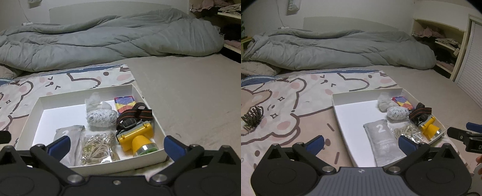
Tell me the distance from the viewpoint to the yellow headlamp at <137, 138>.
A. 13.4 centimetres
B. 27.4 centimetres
B
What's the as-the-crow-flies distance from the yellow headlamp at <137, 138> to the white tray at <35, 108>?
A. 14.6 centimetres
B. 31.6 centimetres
B
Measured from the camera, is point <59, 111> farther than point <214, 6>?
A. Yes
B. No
B
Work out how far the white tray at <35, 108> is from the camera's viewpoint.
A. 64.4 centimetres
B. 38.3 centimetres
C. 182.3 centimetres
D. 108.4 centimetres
B
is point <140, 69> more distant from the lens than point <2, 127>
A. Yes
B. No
A
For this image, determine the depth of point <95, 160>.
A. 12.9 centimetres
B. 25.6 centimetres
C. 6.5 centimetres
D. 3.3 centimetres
B
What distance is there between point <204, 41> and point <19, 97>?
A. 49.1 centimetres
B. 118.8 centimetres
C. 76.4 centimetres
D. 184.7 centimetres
B
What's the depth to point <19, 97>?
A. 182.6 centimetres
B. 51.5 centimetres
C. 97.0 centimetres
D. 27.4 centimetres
B
